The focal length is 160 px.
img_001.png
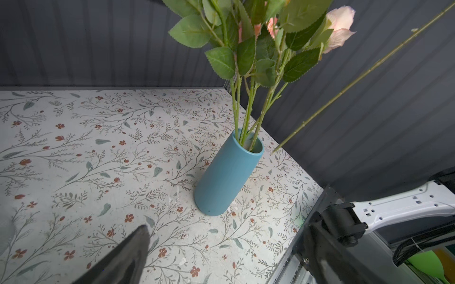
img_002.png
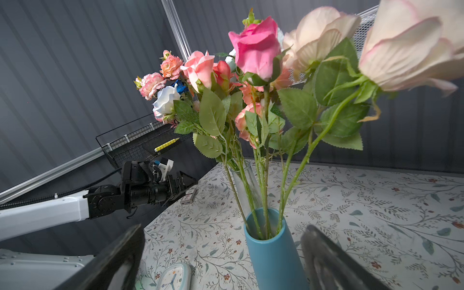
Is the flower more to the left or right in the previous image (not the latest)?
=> Right
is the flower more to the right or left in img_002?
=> Right
